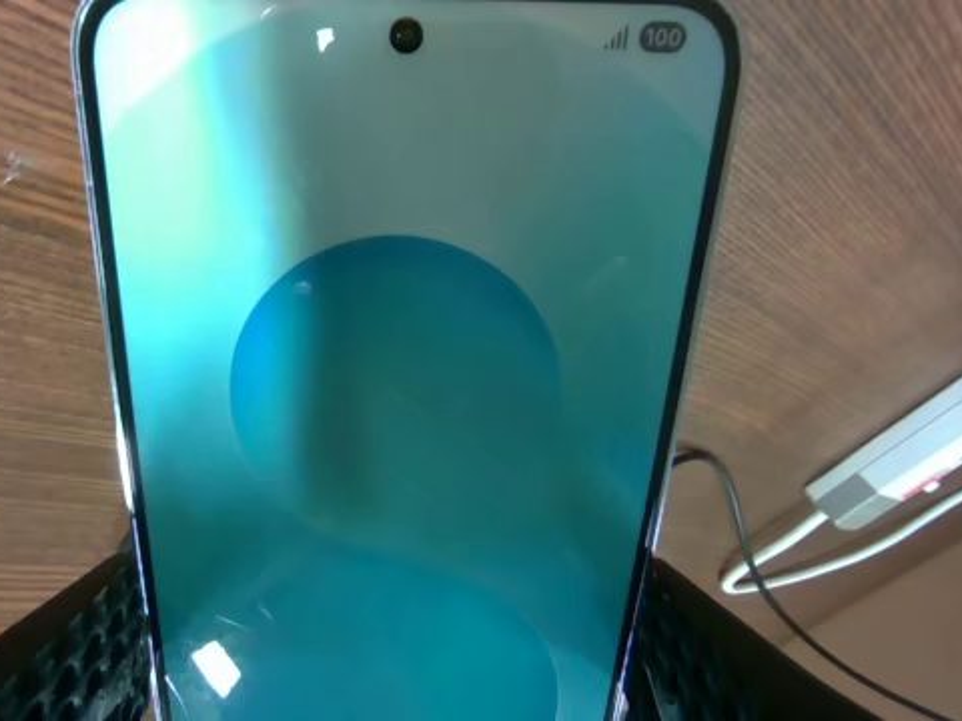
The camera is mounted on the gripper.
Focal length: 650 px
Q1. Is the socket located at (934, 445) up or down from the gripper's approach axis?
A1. Down

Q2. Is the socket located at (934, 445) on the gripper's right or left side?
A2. Right

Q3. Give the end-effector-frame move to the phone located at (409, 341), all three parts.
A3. Right: 0.3 centimetres, up: 4.1 centimetres, back: 0.2 centimetres

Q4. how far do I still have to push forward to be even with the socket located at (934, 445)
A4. 21.5 centimetres

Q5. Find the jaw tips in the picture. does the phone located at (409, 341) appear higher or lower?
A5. Higher

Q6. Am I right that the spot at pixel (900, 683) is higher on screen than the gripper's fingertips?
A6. No

